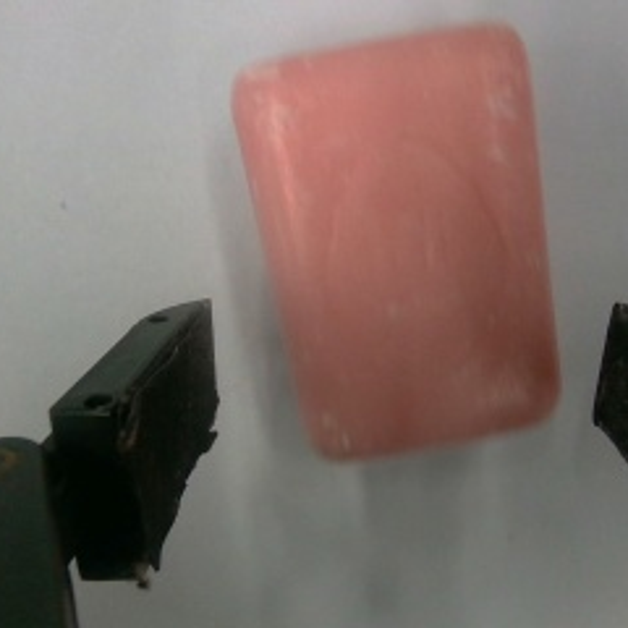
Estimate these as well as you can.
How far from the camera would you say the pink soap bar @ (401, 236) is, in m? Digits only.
0.101

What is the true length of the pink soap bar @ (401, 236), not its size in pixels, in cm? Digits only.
7.5

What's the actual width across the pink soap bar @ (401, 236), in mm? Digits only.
51

